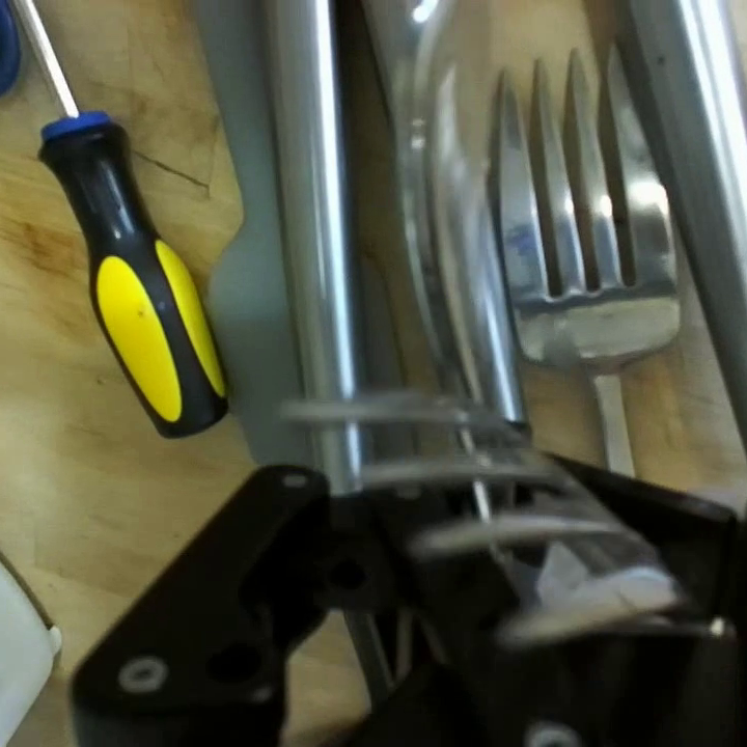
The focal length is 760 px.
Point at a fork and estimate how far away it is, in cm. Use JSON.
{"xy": [601, 317], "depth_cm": 19.6}
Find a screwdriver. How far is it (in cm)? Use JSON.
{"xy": [144, 294], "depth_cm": 21.1}
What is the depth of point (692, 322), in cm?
21.0
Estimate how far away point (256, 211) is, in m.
0.215
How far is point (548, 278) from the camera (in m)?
0.193
